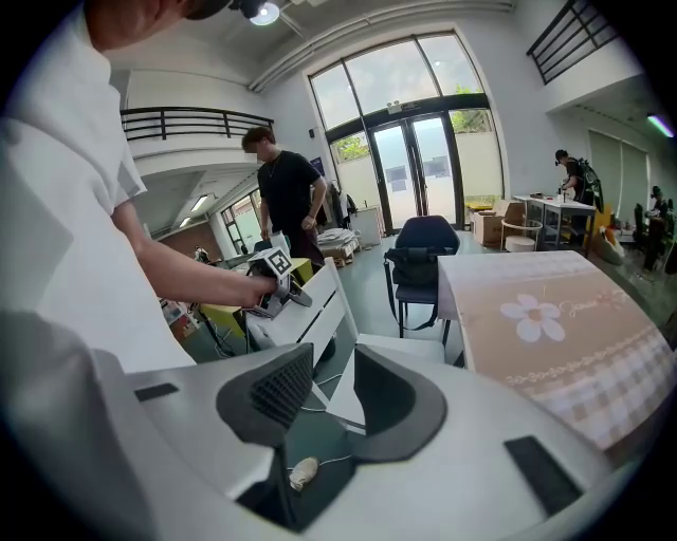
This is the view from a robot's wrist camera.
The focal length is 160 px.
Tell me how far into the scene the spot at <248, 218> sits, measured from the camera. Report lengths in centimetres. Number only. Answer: 486.6
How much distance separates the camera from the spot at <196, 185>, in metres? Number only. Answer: 2.568
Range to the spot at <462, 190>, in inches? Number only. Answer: 98.2
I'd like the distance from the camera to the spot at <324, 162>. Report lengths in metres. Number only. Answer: 3.180
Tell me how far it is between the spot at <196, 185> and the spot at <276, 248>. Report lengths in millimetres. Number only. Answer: 4029
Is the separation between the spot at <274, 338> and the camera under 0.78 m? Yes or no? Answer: Yes.
